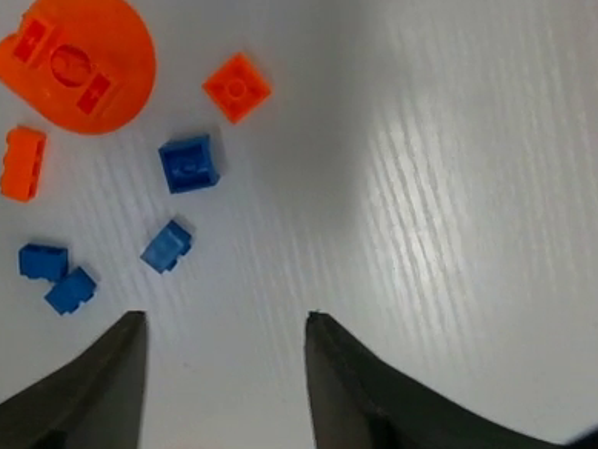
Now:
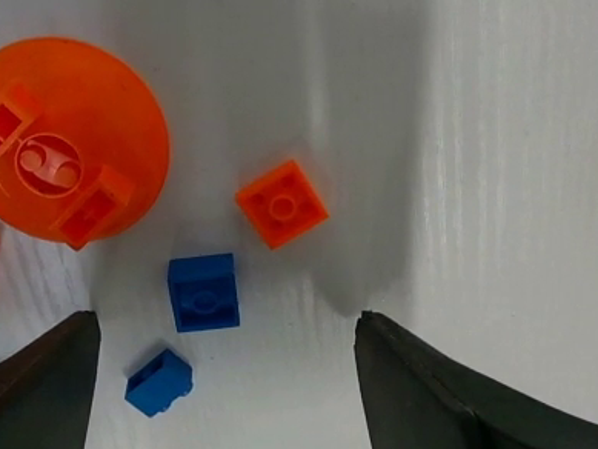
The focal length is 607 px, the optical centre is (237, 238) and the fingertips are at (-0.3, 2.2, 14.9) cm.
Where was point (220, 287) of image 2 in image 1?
[198, 155]
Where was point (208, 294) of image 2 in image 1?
[190, 162]
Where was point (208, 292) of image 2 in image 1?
[190, 160]
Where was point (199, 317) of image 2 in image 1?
[185, 180]
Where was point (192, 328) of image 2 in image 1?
[181, 190]
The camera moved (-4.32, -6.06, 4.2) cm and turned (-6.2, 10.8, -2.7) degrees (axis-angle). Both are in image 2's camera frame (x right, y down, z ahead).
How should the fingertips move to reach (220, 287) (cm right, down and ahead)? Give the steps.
Same point in image 1: (198, 155)
Lens distortion: small
Corrected for the turn = (198, 155) rotated by (6.2, -10.8, 2.7) degrees = (84, 78)
Parallax in y = 78 - 287 = -209 px
Pixels from centre = 78 - 238 = -160 px
Depth = (focal length · move down - pixels from centre · move ahead) / parallax = (607 · (-6.06) - (-160) · 4.2) / (-209) = (-3678.42 - (-672)) / (-209) = -3006.42 / (-209) = 14.4 cm
Right of the camera = (x - centre x) · depth / focal length = (220 - 237) · 14.4 / 607 = -0.4 cm
Down from the camera = (y - centre y) · depth / focal length = (287 - 238) · 14.4 / 607 = 1.2 cm
From the fingertips = (right, down, depth) - fingertips = (-0.4, 1.2, 14.4) - (-0.3, 2.2, 14.9) = (-0.1, -1.0, -0.5) cm
Between the fingers? maybe
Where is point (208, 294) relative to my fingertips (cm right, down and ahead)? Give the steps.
Same point in image 1: (190, 162)
Lens distortion: small
Corrected for the turn = (190, 162) rotated by (6.2, -10.8, 2.7) degrees = (75, 85)
Parallax in y = 85 - 294 = -209 px
Pixels from centre = 85 - 238 = -153 px
Depth = (focal length · move down - pixels from centre · move ahead) / parallax = (607 · (-6.06) - (-153) · 4.2) / (-209) = (-3678.42 - (-642.6)) / (-209) = -3035.82 / (-209) = 14.5 cm
Right of the camera = (x - centre x) · depth / focal length = (208 - 237) · 14.5 / 607 = -0.7 cm
Down from the camera = (y - centre y) · depth / focal length = (294 - 238) · 14.5 / 607 = 1.3 cm
From the fingertips = (right, down, depth) - fingertips = (-0.7, 1.3, 14.5) - (-0.3, 2.2, 14.9) = (-0.4, -0.9, -0.4) cm
Between the fingers? yes
